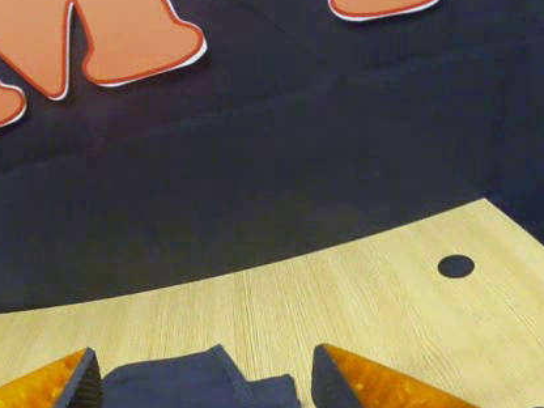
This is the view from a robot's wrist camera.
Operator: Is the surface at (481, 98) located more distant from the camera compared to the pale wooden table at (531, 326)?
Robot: Yes.
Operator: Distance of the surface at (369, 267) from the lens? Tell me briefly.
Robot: Roughly 607 mm.
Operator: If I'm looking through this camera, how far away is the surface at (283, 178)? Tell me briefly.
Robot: Maybe 563 mm.
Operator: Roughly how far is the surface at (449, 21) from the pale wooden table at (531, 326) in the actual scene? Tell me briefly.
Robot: Approximately 435 mm.
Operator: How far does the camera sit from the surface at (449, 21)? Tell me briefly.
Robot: The depth is 466 mm.
